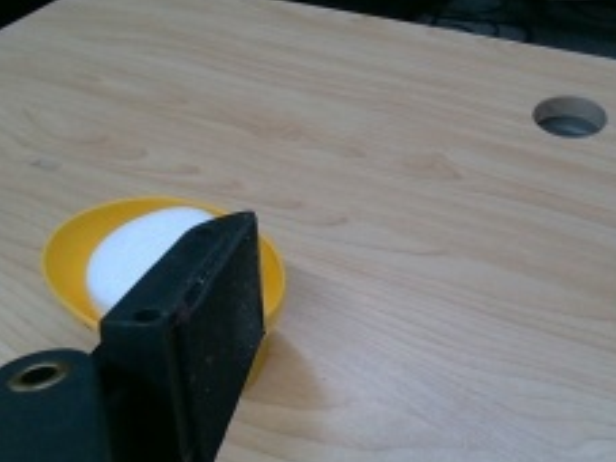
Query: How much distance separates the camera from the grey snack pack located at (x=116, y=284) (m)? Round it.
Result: The camera can't see the grey snack pack from here.
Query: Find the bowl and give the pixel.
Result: (x=80, y=262)
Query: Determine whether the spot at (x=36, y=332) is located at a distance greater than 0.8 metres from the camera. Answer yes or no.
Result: No.
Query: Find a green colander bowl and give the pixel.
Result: I don't see any green colander bowl in this image.
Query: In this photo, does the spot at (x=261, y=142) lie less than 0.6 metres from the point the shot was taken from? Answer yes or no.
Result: Yes.
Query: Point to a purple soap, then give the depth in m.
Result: This image doesn't seem to have a purple soap in it.
